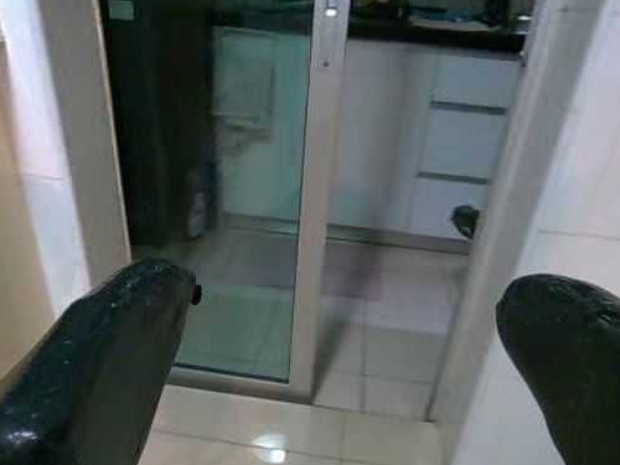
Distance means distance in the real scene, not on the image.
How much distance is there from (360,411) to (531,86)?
0.709 meters

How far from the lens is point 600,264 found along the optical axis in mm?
686

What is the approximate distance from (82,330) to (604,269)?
0.758 metres

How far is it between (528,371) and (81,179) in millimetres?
784

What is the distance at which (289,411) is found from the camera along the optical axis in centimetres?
104.9

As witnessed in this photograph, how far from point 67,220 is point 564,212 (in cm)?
72.1

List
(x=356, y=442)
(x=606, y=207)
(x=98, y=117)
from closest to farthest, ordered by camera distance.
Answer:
1. (x=606, y=207)
2. (x=98, y=117)
3. (x=356, y=442)

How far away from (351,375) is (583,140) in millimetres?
724

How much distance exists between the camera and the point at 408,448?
0.983m

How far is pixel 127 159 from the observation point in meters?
0.917

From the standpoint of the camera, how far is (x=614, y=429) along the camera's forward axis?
0.072 metres

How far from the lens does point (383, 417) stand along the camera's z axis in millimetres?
1044

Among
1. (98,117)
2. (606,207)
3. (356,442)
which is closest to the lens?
(606,207)

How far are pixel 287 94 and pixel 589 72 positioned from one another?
0.451 meters

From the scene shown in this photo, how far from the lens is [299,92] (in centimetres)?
83.5

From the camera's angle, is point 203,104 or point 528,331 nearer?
point 528,331

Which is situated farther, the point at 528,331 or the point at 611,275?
the point at 611,275

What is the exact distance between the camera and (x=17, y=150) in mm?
726

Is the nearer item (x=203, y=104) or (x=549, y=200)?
(x=549, y=200)

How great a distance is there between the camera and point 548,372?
9.4cm

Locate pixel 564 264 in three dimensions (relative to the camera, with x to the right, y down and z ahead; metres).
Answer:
(0.353, 0.045, 0.694)

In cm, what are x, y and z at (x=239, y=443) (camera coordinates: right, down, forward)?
(-13.8, 41.3, 97.7)

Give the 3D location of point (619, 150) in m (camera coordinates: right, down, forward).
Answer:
(0.379, -0.100, 0.615)
